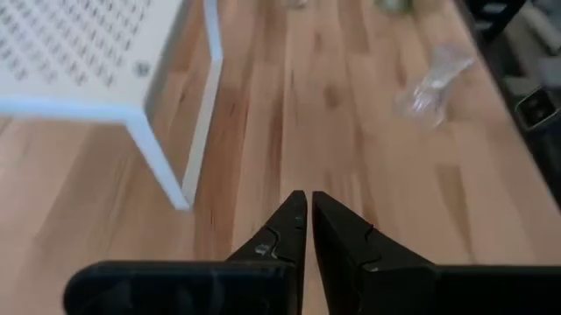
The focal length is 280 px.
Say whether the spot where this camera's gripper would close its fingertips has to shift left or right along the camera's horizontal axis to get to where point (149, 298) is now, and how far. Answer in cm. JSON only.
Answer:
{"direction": "left", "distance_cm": 2.7}

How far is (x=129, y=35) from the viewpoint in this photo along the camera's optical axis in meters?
0.18

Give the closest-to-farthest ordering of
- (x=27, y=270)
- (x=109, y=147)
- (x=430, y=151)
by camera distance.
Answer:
(x=27, y=270) < (x=109, y=147) < (x=430, y=151)

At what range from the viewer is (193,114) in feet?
1.15

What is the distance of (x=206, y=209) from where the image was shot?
0.939 feet

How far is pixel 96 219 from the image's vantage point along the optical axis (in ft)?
0.89

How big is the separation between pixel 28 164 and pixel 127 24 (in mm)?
216

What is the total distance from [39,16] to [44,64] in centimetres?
5.0

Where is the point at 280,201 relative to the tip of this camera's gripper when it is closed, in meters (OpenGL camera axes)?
(-0.012, -0.025, -0.188)

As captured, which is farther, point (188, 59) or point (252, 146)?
point (188, 59)

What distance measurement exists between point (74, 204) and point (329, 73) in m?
0.35

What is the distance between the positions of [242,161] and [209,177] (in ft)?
0.13

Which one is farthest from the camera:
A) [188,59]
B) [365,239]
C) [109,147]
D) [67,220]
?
[188,59]

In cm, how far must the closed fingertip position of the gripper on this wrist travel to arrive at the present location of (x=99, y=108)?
12.9

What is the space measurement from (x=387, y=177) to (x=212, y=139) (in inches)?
8.15

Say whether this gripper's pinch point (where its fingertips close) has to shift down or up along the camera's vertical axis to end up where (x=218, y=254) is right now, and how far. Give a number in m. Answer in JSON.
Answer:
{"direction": "down", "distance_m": 0.069}

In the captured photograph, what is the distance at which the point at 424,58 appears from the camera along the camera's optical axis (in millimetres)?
447

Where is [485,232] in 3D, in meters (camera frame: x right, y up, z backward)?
(0.216, -0.077, -0.299)

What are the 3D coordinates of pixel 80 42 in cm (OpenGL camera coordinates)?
(-12.8, 7.4, -17.7)

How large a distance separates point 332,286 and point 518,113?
1.521ft

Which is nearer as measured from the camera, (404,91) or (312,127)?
(312,127)

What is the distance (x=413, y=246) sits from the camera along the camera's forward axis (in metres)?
0.28

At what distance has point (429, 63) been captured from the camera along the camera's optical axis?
442 millimetres

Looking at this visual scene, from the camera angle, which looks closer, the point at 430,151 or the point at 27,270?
the point at 27,270

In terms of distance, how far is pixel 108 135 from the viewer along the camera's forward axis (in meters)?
0.32

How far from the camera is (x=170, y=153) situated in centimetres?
31.6

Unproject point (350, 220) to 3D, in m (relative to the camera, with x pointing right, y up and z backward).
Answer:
(0.019, -0.017, -0.079)
